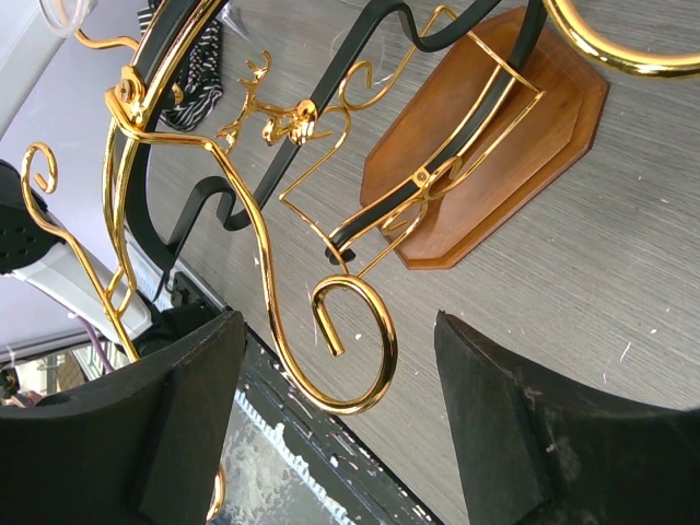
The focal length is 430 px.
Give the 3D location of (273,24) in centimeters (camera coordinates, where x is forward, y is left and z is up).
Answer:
(49.7, 8.2, 28.3)

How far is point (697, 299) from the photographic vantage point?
0.284 meters

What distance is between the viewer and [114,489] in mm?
68

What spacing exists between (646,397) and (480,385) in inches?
11.52

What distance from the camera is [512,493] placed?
0.082 m

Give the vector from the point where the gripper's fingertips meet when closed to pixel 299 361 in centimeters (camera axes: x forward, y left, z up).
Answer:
(41.5, 5.7, -10.5)

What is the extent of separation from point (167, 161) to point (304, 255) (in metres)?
0.342

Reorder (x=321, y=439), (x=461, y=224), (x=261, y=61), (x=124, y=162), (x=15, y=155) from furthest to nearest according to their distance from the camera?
(x=15, y=155)
(x=321, y=439)
(x=261, y=61)
(x=461, y=224)
(x=124, y=162)

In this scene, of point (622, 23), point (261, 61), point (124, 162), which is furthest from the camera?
point (261, 61)

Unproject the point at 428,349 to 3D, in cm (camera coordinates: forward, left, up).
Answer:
(43.1, -8.4, -8.2)

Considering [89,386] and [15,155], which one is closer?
[89,386]

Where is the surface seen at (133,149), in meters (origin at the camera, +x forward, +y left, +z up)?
(0.155, 0.076, 0.043)

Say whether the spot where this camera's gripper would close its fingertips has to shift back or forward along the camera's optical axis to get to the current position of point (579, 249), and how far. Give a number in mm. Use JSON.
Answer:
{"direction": "forward", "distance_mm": 177}

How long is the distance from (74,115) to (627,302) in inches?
30.86

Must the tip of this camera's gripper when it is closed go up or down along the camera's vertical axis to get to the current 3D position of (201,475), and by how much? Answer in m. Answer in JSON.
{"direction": "down", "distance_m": 0.035}

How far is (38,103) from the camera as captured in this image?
2.091 feet

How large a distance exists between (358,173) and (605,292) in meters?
0.253

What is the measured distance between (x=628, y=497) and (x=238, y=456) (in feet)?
2.405

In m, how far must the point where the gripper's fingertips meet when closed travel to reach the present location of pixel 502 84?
0.243

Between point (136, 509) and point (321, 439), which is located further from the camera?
point (321, 439)

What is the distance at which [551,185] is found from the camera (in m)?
0.332

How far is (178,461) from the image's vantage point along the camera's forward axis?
0.093 meters

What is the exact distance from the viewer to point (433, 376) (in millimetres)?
432

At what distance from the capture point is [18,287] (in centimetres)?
75.7

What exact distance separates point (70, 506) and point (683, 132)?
35.8 centimetres

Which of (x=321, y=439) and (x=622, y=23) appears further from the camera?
(x=321, y=439)

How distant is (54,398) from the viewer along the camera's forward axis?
7.5cm
